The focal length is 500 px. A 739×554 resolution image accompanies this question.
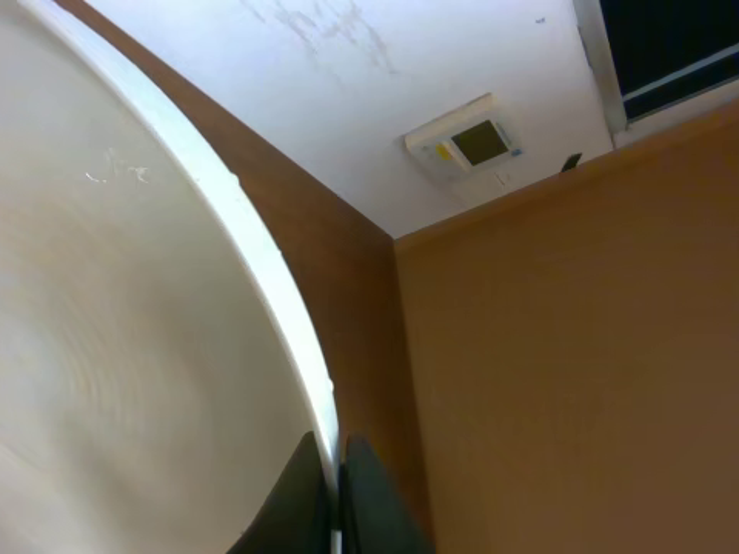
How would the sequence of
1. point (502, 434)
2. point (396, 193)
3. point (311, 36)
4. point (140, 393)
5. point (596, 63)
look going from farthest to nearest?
point (396, 193) → point (502, 434) → point (596, 63) → point (311, 36) → point (140, 393)

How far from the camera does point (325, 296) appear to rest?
0.649 m

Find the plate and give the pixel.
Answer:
(28, 308)

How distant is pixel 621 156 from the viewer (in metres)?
0.735

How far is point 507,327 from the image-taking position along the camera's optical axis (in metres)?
0.736

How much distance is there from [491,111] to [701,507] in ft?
1.656

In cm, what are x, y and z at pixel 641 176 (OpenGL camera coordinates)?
(37.3, 13.9, -71.3)

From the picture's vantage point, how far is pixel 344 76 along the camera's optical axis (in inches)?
22.58

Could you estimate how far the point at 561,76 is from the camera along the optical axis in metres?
0.614

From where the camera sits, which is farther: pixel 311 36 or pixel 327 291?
pixel 327 291

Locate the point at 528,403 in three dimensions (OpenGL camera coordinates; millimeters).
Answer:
(213, -171, -689)

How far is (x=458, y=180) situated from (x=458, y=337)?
0.234 m

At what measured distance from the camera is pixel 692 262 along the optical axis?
2.135ft

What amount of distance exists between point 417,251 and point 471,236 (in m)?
0.093

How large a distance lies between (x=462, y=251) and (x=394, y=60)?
340 mm

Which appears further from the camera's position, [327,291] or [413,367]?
[413,367]

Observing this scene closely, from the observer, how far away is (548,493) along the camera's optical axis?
0.645 metres

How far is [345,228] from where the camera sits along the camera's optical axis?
29.92 inches
